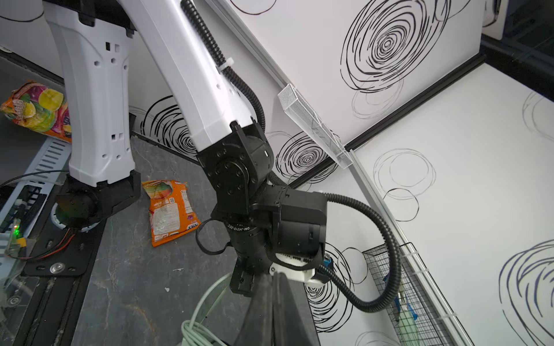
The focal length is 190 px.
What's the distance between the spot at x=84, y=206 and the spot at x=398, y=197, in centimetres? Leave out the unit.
88.5
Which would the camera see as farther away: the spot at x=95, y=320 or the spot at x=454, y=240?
spot at x=454, y=240
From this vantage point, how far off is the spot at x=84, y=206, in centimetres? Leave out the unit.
27.9
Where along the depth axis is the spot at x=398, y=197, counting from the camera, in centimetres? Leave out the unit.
73.8
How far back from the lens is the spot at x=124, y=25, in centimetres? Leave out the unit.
23.8
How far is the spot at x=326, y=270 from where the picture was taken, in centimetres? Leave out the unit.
27.2
